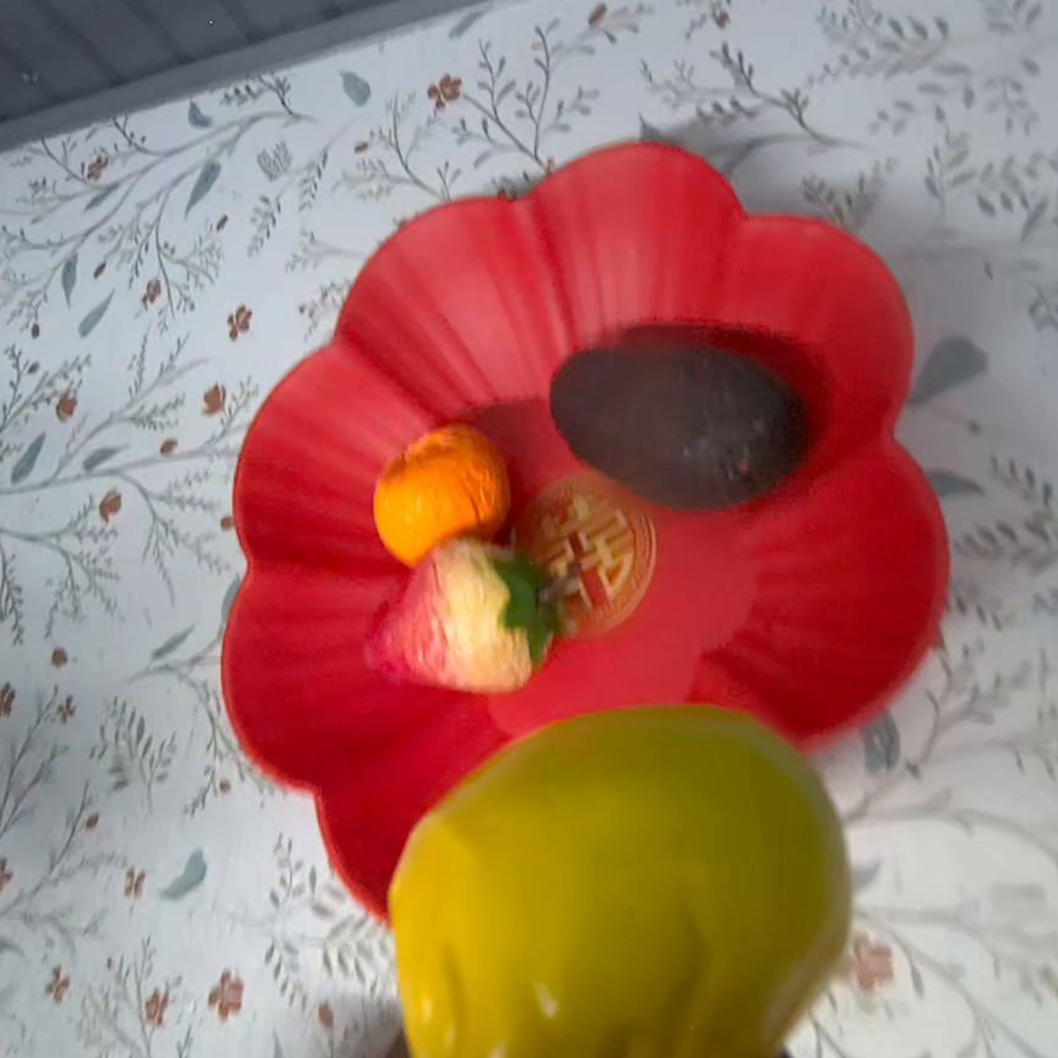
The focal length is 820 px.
grip width for the strawberry - 0.054 m
real length of the dark avocado - 0.087 m
the strawberry distance from lens - 0.265 m
